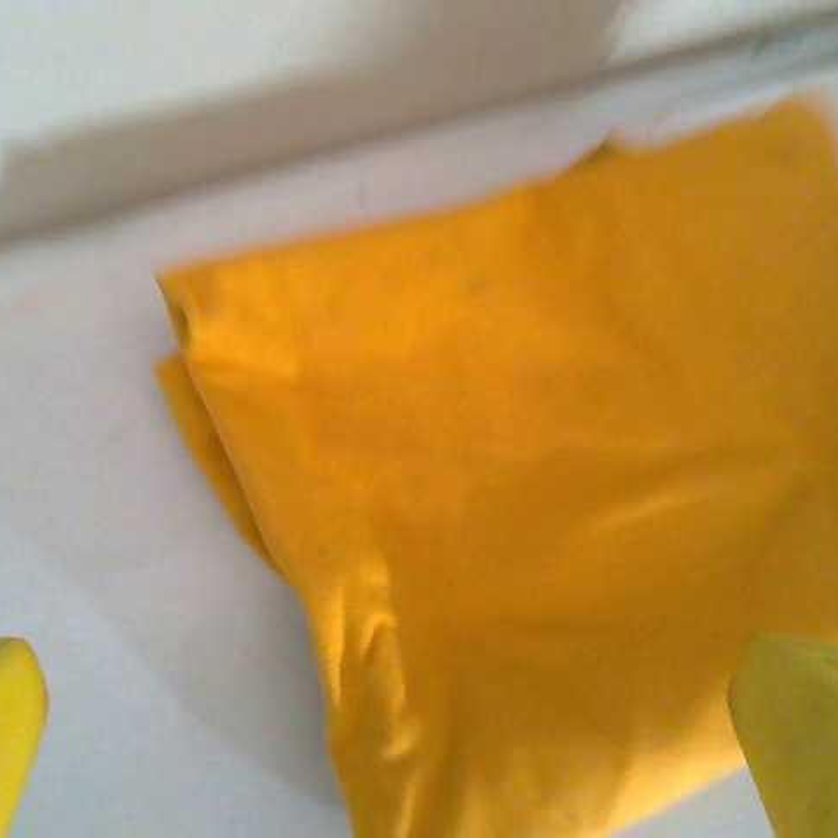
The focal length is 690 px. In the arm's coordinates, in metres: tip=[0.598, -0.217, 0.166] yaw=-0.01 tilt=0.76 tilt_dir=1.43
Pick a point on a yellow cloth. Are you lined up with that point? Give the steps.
Yellow cloth: pixel (561, 437)
Spot straight below the gripper: (341, 654)
Error right in the picture ≈ 0.076 m
Error up in the picture ≈ 0.069 m
Picture right, in the arm's axes = (cos(yaw), sin(yaw)) = (cos(-0.01), sin(-0.01)) = (1.000, -0.010)
Picture up, in the arm's axes = (-sin(yaw), cos(yaw)) = (0.010, 1.000)
Move = error right · picture right + error up · picture up = 0.076 · (1.000, -0.010) + 0.069 · (0.010, 1.000) = (0.077, 0.068) m
New position = tip + move = (0.598, -0.217) + (0.077, 0.068) = (0.675, -0.149) m
Distance to move = √(0.077² + 0.068²) = 0.103 m
Lined up (within 0.02 m)? 0.103 ≥ 0.02, so no
